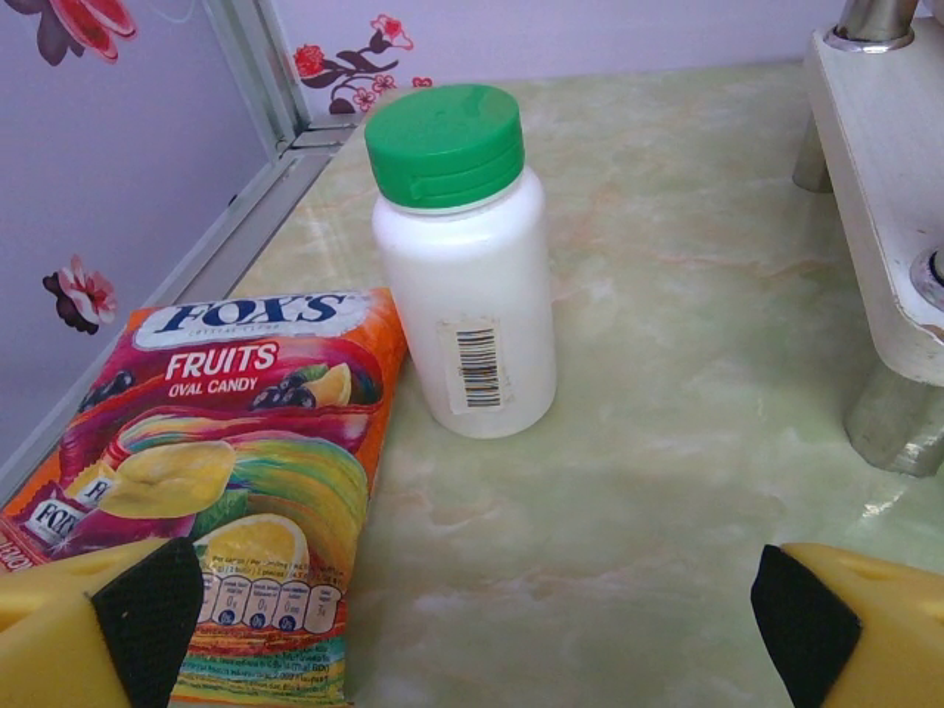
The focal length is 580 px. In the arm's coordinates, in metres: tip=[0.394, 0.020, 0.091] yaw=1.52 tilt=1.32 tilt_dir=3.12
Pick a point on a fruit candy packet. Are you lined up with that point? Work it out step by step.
Fruit candy packet: at (244, 472)
Going straight down, the gripper lands at: (519, 686)
Offset right in the image ≈ -0.078 m
Offset up in the image ≈ 0.050 m
Image right, in the arm's axes = (cos(yaw), sin(yaw)) = (cos(1.52), sin(1.52)) = (0.051, 0.999)
Image up, in the arm's axes = (-sin(yaw), cos(yaw)) = (-0.999, 0.051)
Move = offset right * image right + offset up * image up = -0.078 * (0.051, 0.999) + 0.050 * (-0.999, 0.051) = (-0.054, -0.075) m
Target = tip + move = (0.394, 0.020) + (-0.054, -0.075) = (0.340, -0.055) m
Distance to move = sqrt((-0.054)^2 + (-0.075)^2) = 0.092 m
Lined up (within 0.02 m)? 0.092 >= 0.02, so no
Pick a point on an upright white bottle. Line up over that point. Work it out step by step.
Upright white bottle: at (465, 280)
Going straight down, the gripper lands at: (519, 686)
Offset right in the image ≈ -0.005 m
Offset up in the image ≈ 0.076 m
Image right, in the arm's axes = (cos(yaw), sin(yaw)) = (cos(1.52), sin(1.52)) = (0.051, 0.999)
Image up, in the arm's axes = (-sin(yaw), cos(yaw)) = (-0.999, 0.051)
Move = offset right * image right + offset up * image up = -0.005 * (0.051, 0.999) + 0.076 * (-0.999, 0.051) = (-0.076, -0.001) m
Target = tip + move = (0.394, 0.020) + (-0.076, -0.001) = (0.318, 0.019) m
Distance to move = sqrt((-0.076)^2 + (-0.001)^2) = 0.076 m
Already lined up (within 0.02 m)? 0.076 >= 0.02, so no
